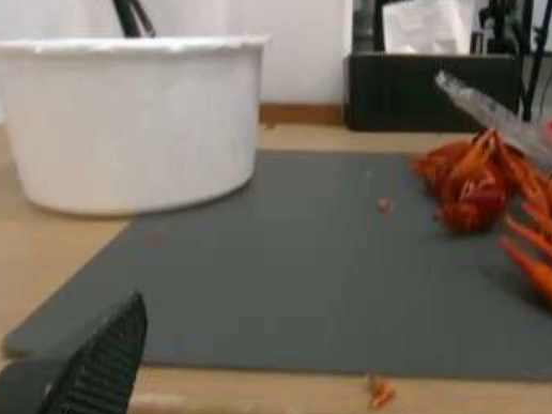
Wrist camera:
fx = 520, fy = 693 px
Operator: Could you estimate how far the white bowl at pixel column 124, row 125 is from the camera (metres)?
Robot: about 0.341 metres
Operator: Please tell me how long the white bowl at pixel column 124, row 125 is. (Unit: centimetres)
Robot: about 17.7 centimetres
